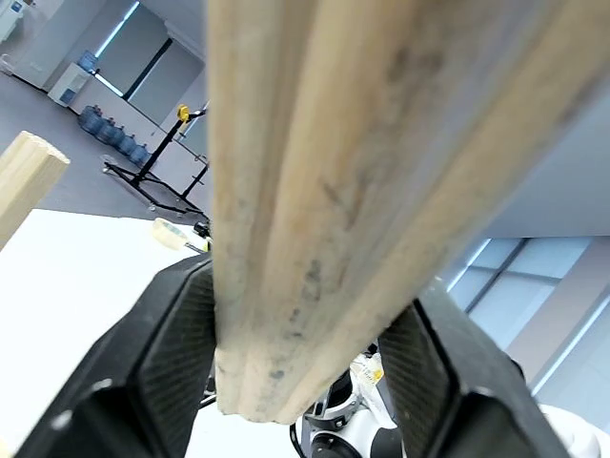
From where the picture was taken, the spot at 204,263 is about 3.0 in away.
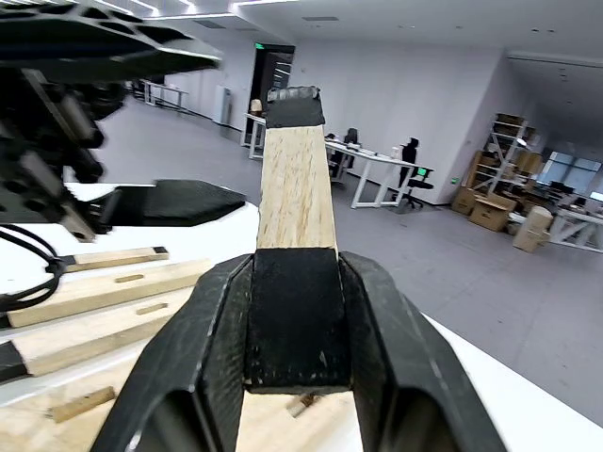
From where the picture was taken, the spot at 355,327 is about 2.8 in away.
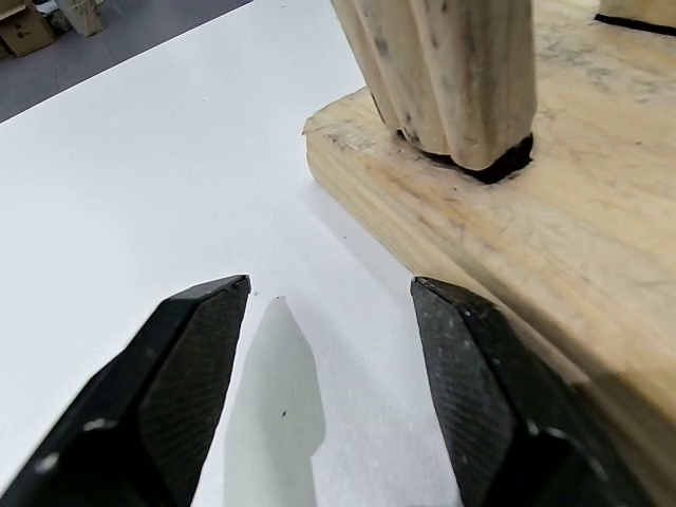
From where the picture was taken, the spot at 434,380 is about 3.0 in away.
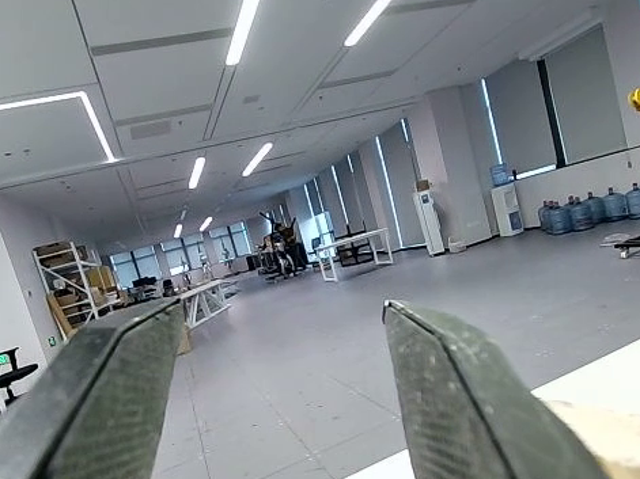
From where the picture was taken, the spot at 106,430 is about 2.3 in away.
